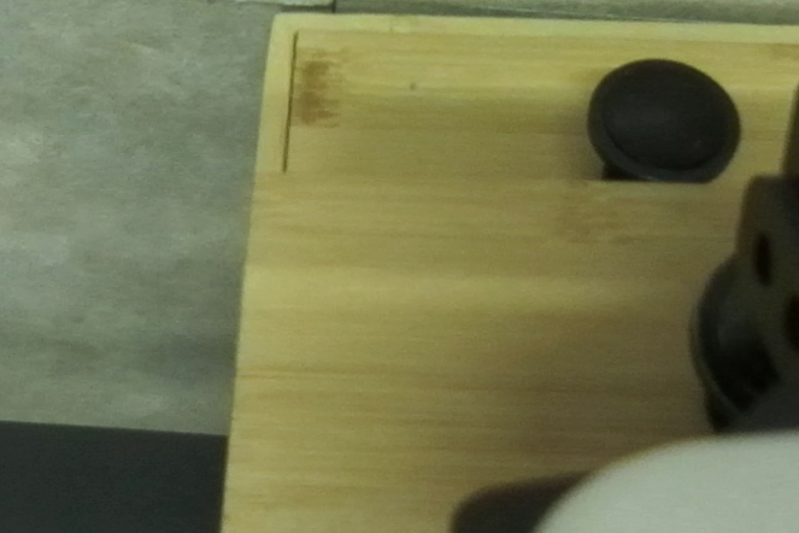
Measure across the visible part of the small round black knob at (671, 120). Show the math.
Physical size ≈ 3.1 cm
Edge pixels: (588, 120), (739, 120)
Apparent size = 739 − 588 = 151 px
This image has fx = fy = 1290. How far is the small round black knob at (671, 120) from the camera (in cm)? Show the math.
Distance = focal length × physical size ÷ apparent size = 1290 × 3.1 ÷ 151 = 26.5 cm
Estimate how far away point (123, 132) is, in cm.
37.0
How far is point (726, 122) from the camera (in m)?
0.27
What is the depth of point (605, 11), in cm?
31.4
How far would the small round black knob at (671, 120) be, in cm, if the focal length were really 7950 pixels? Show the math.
Distance = focal length × physical size ÷ apparent size = 7950 × 3.1 ÷ 151 = 163.2 cm
